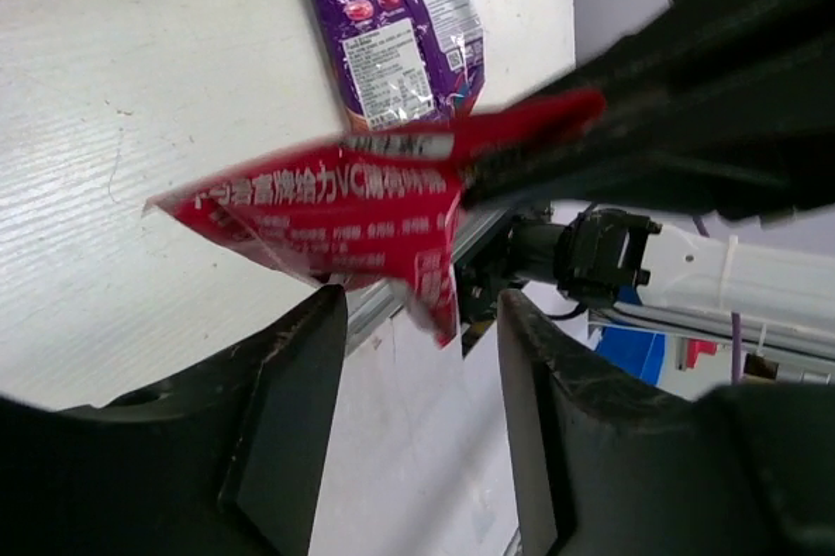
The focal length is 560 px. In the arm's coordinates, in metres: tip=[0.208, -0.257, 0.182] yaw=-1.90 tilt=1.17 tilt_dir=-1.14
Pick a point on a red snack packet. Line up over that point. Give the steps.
Red snack packet: pixel (355, 210)
Going straight down, the gripper lands at: (93, 237)
Error right in the image: about -0.037 m, ignoring height (the point only appears right of the landing spot because of the viewpoint)
Error up in the image: about 0.031 m
Image right, in the arm's axes = (cos(yaw), sin(yaw)) = (cos(-1.90), sin(-1.90)) = (-0.323, -0.946)
Image up, in the arm's axes = (-sin(yaw), cos(yaw)) = (0.946, -0.323)
Move = error right * image right + error up * image up = -0.037 * (-0.323, -0.946) + 0.031 * (0.946, -0.323) = (0.041, 0.025) m
New position = tip + move = (0.208, -0.257) + (0.041, 0.025) = (0.249, -0.232) m
Distance to move = sqrt(0.041^2 + 0.025^2) = 0.048 m
Already lined up (within 0.02 m)? 0.048 >= 0.02, so no
